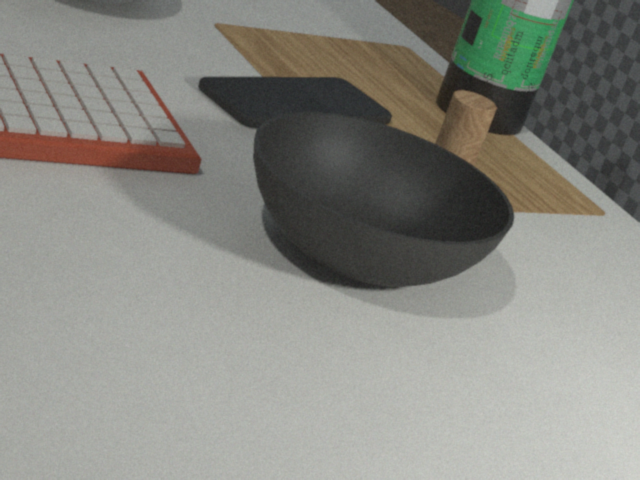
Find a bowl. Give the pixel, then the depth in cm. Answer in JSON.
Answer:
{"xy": [377, 195], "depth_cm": 82.7}

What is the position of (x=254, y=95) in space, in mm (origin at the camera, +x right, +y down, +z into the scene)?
(-48, -105, 939)

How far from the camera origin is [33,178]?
74.4 cm

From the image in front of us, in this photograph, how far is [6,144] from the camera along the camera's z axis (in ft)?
2.455

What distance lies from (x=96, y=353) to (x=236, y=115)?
0.333 metres

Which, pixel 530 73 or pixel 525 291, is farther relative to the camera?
pixel 530 73

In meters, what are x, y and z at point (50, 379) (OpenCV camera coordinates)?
(-0.121, 0.063, 0.580)

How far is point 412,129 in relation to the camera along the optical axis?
99.9cm

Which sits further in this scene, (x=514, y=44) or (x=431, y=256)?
(x=514, y=44)

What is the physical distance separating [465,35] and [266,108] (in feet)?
0.665

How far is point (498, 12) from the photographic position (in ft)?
3.299

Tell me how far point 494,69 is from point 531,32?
0.041 meters

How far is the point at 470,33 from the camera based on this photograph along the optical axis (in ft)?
3.372

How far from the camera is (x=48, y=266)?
0.664 meters

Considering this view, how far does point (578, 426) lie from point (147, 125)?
1.089ft

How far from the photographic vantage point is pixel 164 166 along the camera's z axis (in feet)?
2.619

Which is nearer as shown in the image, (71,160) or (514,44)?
(71,160)

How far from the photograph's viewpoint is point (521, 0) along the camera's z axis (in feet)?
3.266
